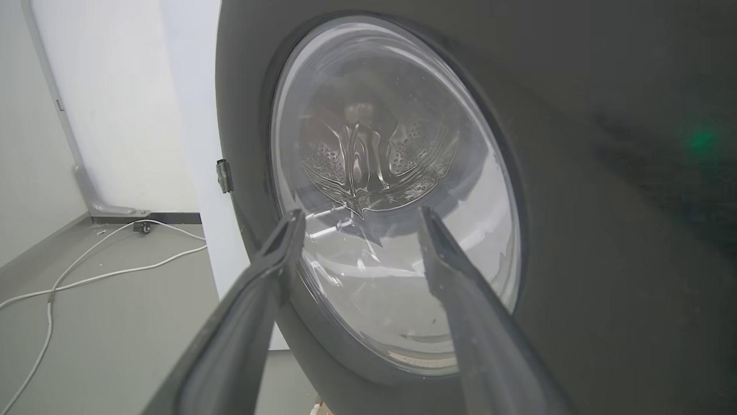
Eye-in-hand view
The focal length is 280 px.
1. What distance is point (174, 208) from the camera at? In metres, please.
Approximately 1.086 metres
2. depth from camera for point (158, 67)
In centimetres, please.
Approximately 85.2 centimetres
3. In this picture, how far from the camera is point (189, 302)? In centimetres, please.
Approximately 76.9 centimetres
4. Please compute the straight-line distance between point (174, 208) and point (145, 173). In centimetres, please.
Approximately 16.3 centimetres
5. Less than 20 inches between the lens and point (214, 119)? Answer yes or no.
Yes
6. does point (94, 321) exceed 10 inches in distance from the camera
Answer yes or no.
Yes
